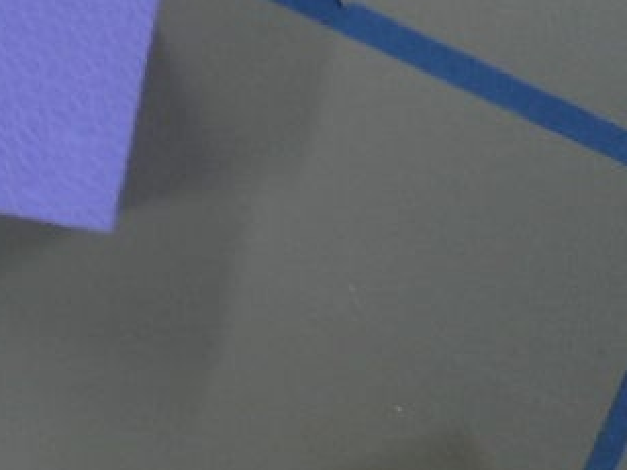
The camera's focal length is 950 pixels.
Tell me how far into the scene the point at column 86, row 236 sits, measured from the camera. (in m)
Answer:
Estimated at 0.268 m.
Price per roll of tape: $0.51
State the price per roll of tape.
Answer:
$0.51
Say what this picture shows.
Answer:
A close view of a plain grey surface with strips of blue tape on it and part of a purple, textured object at the upper left.
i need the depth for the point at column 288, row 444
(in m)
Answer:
It's 0.285 m away.
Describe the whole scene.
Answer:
A dull grey surface fills most of the view, with soft shadows across it and a few small pale specks. A purple object with a leathery texture comes in at the upper left corner, while blue strips that look like tape run across the upper right and the lower right corner.
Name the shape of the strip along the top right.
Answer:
A long, straight band
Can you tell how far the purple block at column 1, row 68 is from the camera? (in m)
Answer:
0.201 m.
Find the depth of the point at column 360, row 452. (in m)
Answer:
Roughly 0.289 m from the viewpoint.
